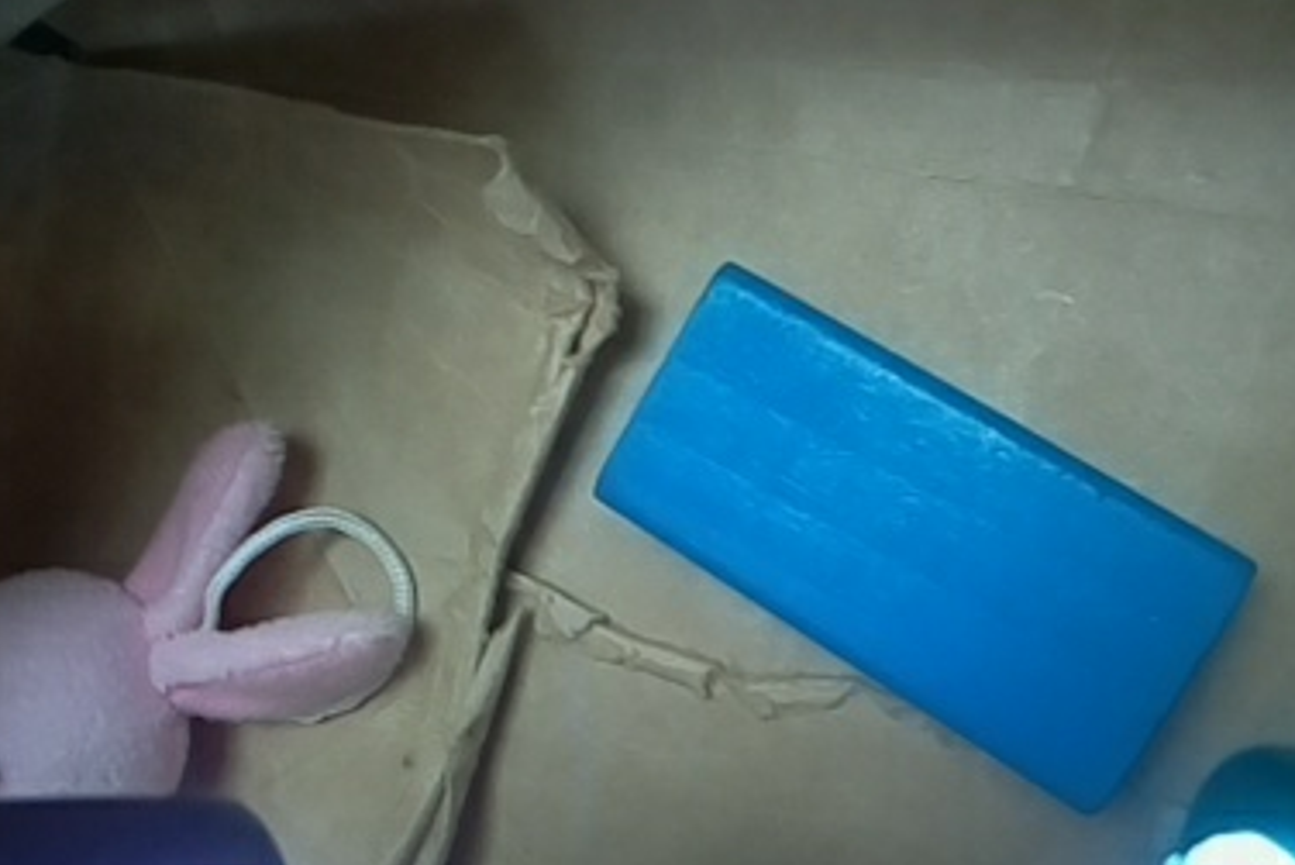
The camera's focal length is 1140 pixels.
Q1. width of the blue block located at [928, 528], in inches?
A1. 1.2 in.

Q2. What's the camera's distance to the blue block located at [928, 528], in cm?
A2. 11.6 cm.

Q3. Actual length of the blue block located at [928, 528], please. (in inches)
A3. 2.5 in.

